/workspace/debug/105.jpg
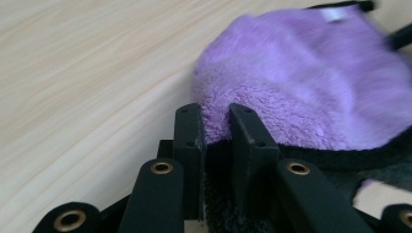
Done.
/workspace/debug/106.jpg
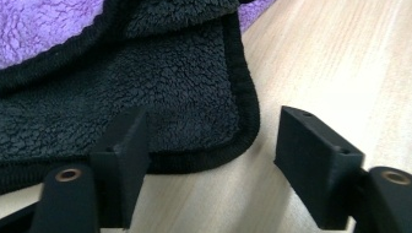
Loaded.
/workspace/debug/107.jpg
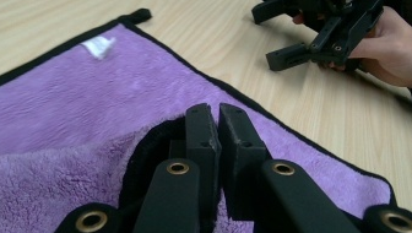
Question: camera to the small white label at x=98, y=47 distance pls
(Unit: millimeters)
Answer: approximately 219 millimetres

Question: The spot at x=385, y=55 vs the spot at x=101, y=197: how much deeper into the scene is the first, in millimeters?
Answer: approximately 154 millimetres

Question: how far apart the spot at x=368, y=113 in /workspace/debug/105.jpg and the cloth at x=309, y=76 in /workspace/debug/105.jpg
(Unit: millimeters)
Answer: approximately 52 millimetres

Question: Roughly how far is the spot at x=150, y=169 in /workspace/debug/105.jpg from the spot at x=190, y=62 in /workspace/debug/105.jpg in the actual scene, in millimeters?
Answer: approximately 184 millimetres

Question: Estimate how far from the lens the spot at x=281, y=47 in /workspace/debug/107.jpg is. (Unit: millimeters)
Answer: approximately 343 millimetres

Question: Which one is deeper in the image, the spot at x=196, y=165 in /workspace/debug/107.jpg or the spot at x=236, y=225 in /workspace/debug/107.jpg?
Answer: the spot at x=236, y=225 in /workspace/debug/107.jpg

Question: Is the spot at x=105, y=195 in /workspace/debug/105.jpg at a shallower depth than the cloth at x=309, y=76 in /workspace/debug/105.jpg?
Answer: yes

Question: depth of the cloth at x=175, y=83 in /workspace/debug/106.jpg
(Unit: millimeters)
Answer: approximately 123 millimetres

